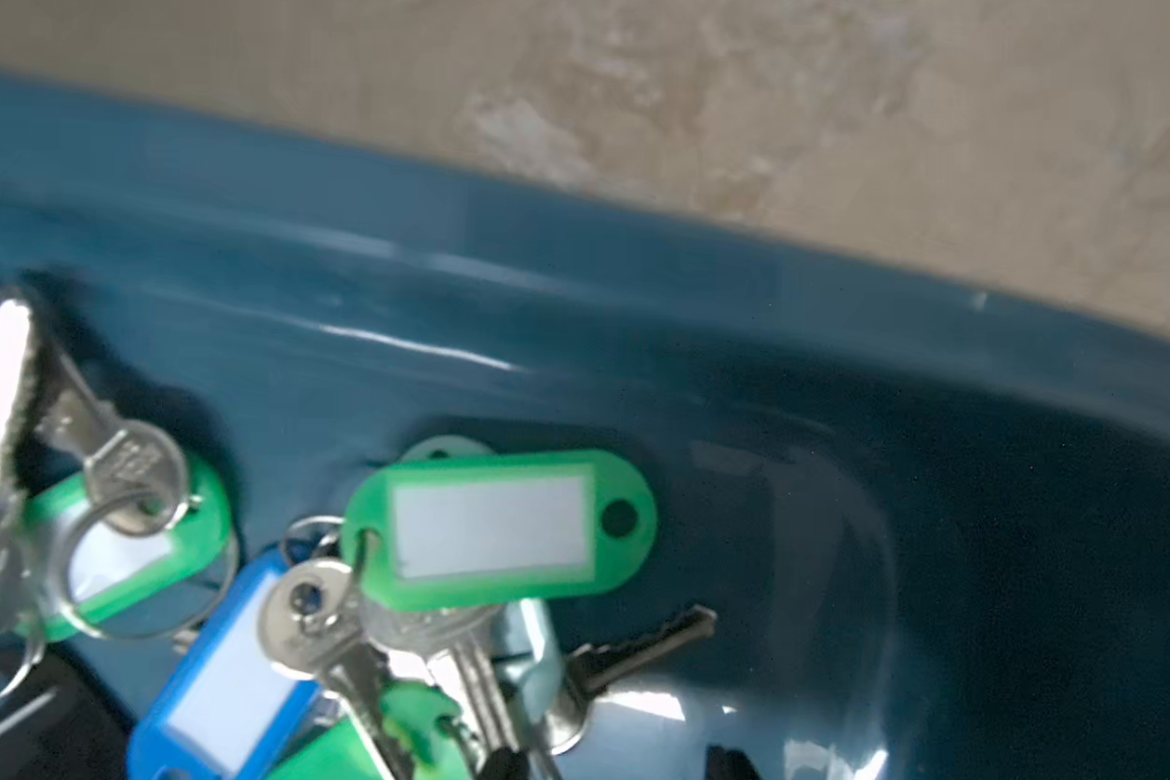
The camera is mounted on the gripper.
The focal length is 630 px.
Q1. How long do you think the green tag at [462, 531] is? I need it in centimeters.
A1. 5.1 cm

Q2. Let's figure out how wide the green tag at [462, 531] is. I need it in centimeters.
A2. 2.2 cm

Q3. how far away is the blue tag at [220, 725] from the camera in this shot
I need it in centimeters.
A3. 10.8 cm

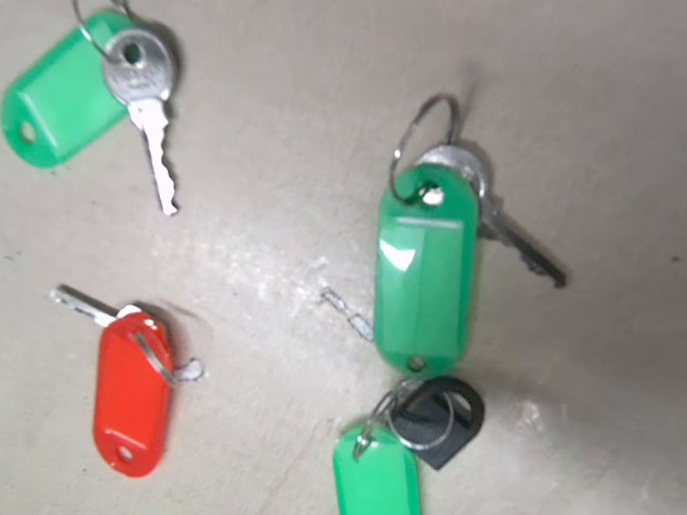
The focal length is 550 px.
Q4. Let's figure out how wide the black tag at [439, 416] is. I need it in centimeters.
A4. 2.1 cm

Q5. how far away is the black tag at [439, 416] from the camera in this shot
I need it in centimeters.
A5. 13.5 cm

